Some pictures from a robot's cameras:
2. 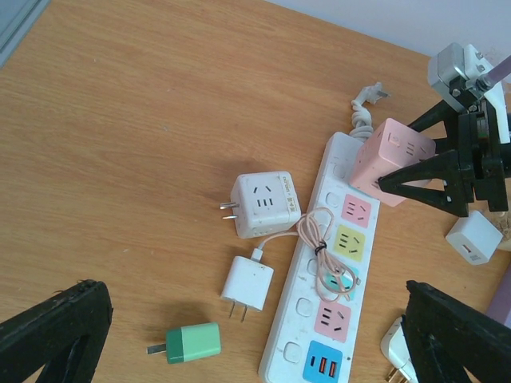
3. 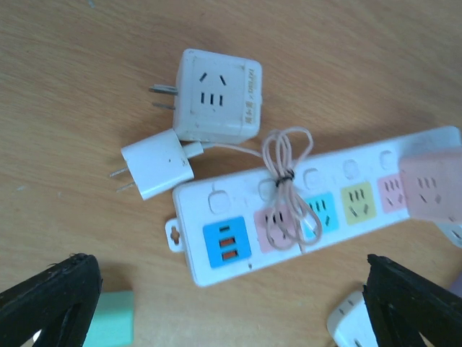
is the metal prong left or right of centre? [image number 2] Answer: left
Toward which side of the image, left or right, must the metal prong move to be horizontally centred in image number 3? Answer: right
